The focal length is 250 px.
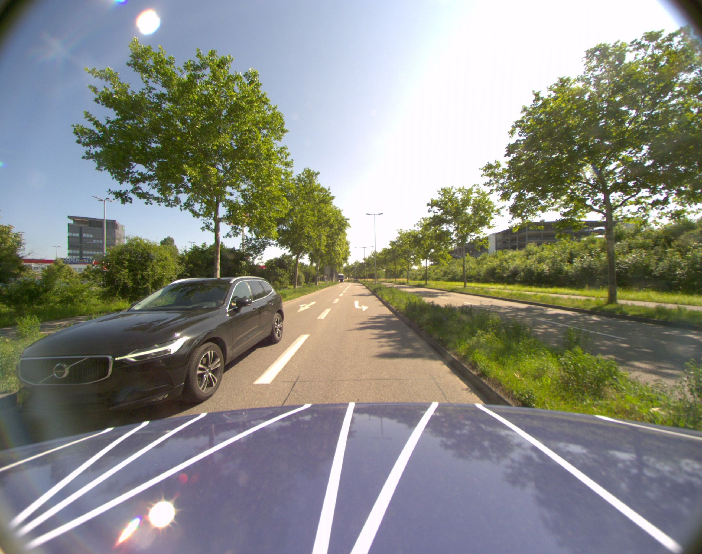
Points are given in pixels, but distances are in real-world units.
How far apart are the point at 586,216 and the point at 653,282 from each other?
36.3 feet

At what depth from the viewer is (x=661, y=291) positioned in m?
17.8

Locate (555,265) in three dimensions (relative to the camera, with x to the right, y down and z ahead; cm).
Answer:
(2240, -162, 2723)

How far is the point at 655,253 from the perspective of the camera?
2111cm

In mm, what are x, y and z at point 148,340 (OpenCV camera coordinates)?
(-2382, 718, 2885)

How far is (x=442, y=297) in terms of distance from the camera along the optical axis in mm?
20508

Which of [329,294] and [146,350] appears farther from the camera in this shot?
[329,294]

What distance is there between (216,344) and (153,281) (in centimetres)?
1463

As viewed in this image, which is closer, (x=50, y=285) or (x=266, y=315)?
(x=266, y=315)

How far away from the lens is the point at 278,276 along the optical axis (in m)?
45.4

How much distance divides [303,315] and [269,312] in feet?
19.2

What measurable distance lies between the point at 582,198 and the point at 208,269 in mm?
28240

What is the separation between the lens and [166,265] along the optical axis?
621 inches

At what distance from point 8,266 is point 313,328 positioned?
12.1 metres

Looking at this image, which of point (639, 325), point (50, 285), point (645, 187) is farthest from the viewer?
point (50, 285)

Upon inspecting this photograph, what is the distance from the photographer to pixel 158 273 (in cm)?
1462

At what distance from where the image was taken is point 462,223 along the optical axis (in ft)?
83.1

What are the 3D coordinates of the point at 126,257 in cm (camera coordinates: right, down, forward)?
(-1297, -126, 1414)

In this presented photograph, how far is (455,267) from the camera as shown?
2376 inches

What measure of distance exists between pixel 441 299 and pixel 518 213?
7.55 metres

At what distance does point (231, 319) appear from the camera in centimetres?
406

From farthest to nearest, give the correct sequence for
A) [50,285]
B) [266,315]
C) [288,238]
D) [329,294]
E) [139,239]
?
[329,294], [288,238], [139,239], [50,285], [266,315]

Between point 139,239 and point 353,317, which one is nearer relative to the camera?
point 353,317
